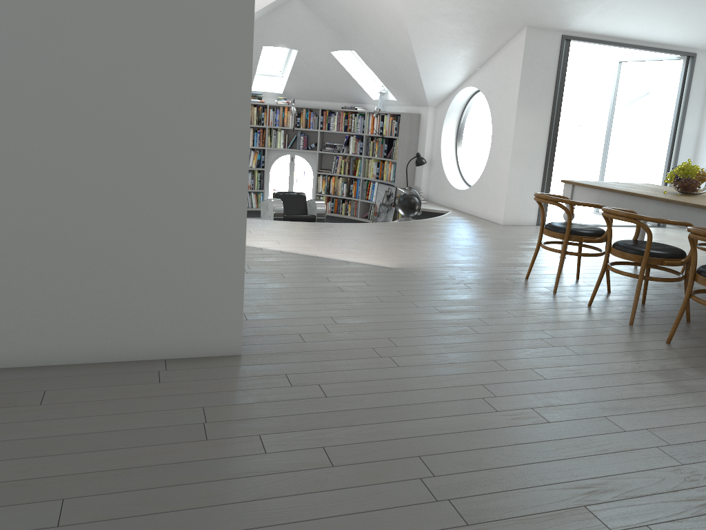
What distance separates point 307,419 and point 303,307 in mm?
1466

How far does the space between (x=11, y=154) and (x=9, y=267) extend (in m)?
0.48

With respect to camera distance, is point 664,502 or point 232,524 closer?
point 232,524

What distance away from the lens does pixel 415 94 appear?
9.53m

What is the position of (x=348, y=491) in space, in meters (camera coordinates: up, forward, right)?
(-0.80, 2.00, -0.01)

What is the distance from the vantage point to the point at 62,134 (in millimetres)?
2582

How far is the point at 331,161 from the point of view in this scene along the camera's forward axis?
11.4 meters

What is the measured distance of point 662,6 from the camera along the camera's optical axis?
23.5 ft

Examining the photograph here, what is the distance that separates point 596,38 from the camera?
306 inches

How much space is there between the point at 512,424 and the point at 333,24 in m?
7.61

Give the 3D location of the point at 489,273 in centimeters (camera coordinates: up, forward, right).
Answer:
(-23, 517, 115)

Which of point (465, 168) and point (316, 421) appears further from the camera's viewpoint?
point (465, 168)

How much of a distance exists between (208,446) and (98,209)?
3.85ft

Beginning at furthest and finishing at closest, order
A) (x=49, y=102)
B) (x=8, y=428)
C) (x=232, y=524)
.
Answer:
(x=49, y=102) → (x=8, y=428) → (x=232, y=524)

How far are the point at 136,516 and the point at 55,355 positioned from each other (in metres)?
1.24

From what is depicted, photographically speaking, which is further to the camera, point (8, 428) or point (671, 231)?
point (671, 231)

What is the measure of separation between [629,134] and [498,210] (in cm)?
2235

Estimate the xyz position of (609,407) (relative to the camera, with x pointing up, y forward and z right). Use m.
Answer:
(-0.73, 2.76, 1.16)

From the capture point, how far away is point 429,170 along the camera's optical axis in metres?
9.89

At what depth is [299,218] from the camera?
9.05 metres

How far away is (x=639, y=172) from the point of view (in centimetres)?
2713

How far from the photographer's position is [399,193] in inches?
398

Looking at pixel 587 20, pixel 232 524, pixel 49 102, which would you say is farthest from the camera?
pixel 587 20
